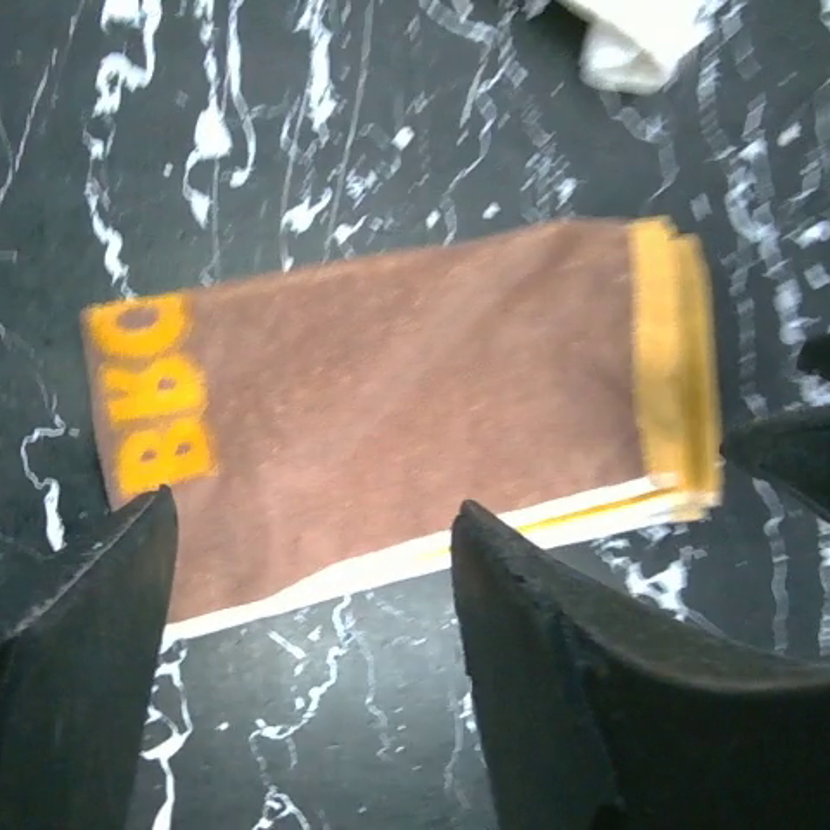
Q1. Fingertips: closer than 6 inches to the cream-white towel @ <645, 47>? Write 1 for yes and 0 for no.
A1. 0

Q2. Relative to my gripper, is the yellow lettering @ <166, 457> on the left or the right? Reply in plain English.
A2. From the hand's current position, the yellow lettering @ <166, 457> is to the left.

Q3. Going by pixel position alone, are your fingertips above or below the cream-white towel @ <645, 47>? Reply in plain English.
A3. In the photo, the fingertips are below the cream-white towel @ <645, 47>.

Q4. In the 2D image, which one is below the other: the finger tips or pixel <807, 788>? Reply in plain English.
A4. In the 2D image, pixel <807, 788> is below the finger tips.

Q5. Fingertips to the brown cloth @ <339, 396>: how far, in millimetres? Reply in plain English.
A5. The brown cloth @ <339, 396> sits 149 millimetres from the gripper's fingertips.

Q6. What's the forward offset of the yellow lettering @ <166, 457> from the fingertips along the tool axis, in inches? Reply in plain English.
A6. To be level with the yellow lettering @ <166, 457>, the gripper must still advance 3.4 inches.

